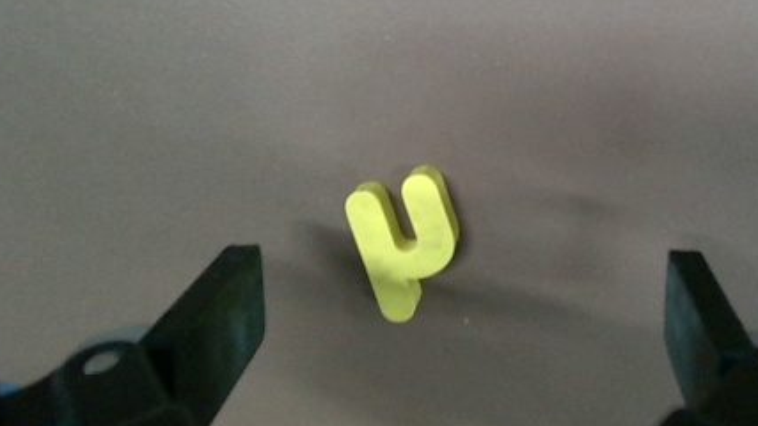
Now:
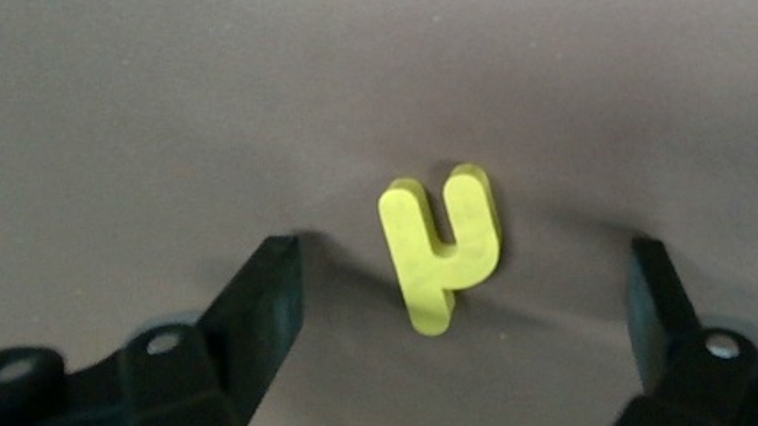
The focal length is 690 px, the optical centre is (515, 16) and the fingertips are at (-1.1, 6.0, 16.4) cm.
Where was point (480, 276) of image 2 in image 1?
[439, 265]
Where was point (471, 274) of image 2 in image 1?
[431, 264]
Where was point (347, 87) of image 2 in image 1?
[313, 103]
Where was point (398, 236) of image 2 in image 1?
[364, 234]
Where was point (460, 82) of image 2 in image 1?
[415, 93]
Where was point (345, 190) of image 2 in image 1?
[315, 193]
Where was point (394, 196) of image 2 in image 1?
[359, 198]
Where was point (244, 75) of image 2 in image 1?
[220, 98]
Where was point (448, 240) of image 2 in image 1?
[410, 236]
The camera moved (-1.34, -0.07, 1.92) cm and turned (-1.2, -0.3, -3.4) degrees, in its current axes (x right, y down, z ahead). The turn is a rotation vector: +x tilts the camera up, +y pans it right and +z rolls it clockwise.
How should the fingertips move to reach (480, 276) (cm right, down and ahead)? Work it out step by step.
Match in image 1: (439, 265)
Lens distortion: small
With the camera's turn undone = (439, 265) rotated by (1.2, 0.3, 3.4) degrees = (429, 244)
Parallax in x = 429 - 480 = -51 px
Pixels from centre = 429 - 515 = -86 px
Depth = (focal length · move right - pixels from centre · move ahead) / parallax = (690 · (-1.34) - (-86) · 1.92) / (-51) = (-924.6 - (-165.12)) / (-51) = -759.48 / (-51) = 14.9 cm
Right of the camera = (x - centre x) · depth / focal length = (480 - 515) · 14.9 / 690 = -0.8 cm
Down from the camera = (y - centre y) · depth / focal length = (276 - 16) · 14.9 / 690 = 5.6 cm
Offset = (right, down, depth) - fingertips = (-0.8, 5.6, 14.9) - (-1.1, 6.0, 16.4) = (0.3, -0.4, -1.5) cm
Between the fingers? yes
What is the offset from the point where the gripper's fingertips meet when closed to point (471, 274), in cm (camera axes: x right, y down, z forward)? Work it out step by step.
Match in image 1: (431, 264)
Lens distortion: small
With the camera's turn undone = (431, 264) rotated by (1.2, 0.3, 3.4) degrees = (421, 242)
Parallax in x = 421 - 471 = -50 px
Pixels from centre = 421 - 515 = -94 px
Depth = (focal length · move right - pixels from centre · move ahead) / parallax = (690 · (-1.34) - (-94) · 1.92) / (-50) = (-924.6 - (-180.48)) / (-50) = -744.12 / (-50) = 14.9 cm
Right of the camera = (x - centre x) · depth / focal length = (471 - 515) · 14.9 / 690 = -1.0 cm
Down from the camera = (y - centre y) · depth / focal length = (274 - 16) · 14.9 / 690 = 5.6 cm
Offset = (right, down, depth) - fingertips = (-1.0, 5.6, 14.9) - (-1.1, 6.0, 16.4) = (0.1, -0.4, -1.5) cm
Between the fingers? yes
